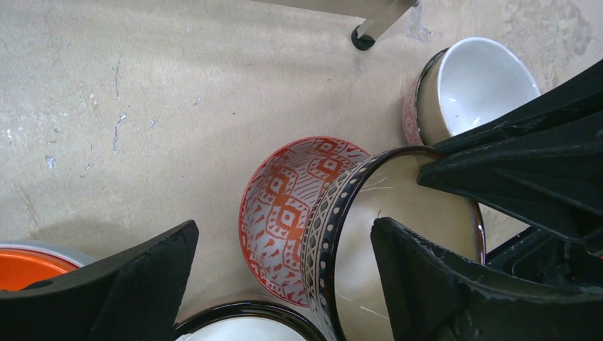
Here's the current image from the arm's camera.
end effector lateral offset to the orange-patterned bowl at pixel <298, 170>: Right: 0.2 cm
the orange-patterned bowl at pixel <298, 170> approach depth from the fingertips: 7.8 cm
